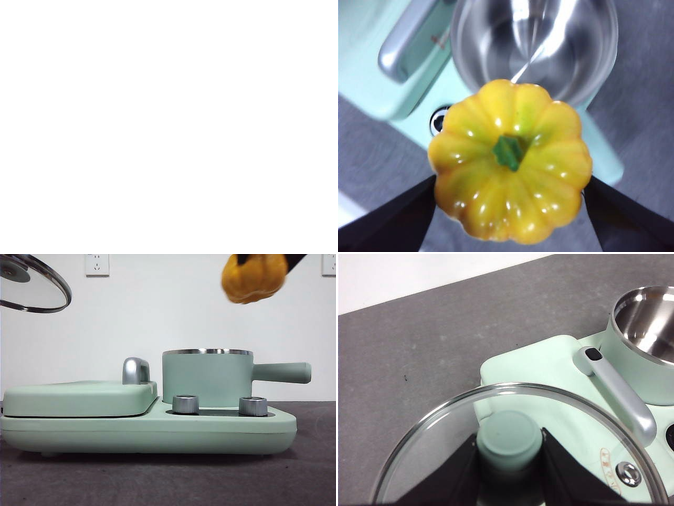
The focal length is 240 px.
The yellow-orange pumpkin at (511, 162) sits 4 cm from the gripper's fingertips.
